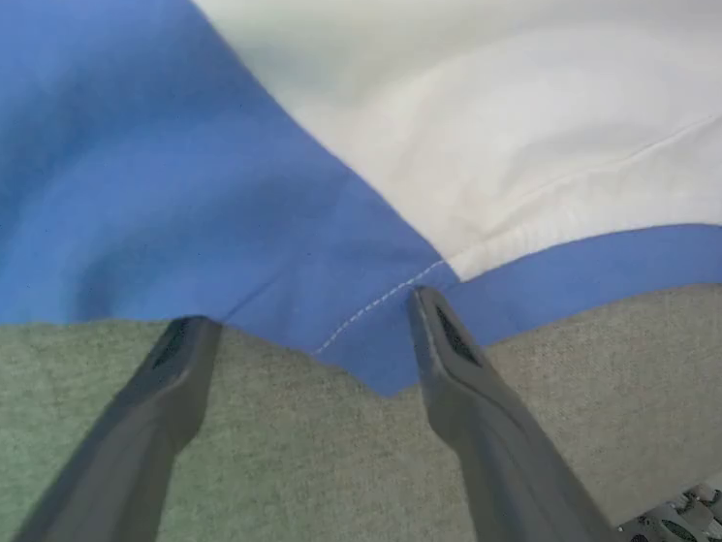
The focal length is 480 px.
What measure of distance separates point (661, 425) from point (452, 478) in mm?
87

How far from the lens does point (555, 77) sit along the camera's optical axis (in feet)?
0.419

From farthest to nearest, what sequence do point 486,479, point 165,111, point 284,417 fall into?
point 284,417, point 165,111, point 486,479

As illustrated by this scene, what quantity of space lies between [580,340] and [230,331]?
10.5cm

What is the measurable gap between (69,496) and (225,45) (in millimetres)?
81

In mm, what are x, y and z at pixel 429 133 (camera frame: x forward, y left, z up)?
(116, -17, 34)

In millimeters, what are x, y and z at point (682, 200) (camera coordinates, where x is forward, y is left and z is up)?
(151, -100, 22)

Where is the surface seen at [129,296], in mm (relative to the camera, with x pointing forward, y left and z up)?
(91, 45, -5)

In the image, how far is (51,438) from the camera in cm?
9.0

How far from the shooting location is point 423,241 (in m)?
0.118

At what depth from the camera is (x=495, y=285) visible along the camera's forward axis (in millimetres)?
129

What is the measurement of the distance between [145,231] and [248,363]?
36 millimetres

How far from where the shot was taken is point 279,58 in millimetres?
97

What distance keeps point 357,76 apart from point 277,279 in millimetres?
49

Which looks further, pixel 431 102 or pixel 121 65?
pixel 431 102

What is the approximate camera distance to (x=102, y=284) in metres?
0.088

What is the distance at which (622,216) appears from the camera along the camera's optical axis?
0.143m

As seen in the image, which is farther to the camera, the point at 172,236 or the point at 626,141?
the point at 626,141

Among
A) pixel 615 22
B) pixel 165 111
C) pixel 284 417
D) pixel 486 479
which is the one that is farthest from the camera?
pixel 615 22

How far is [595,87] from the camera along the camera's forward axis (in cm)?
13.3

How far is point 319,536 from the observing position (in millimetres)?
123

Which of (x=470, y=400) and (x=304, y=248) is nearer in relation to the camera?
(x=470, y=400)

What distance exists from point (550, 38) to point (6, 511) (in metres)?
0.165
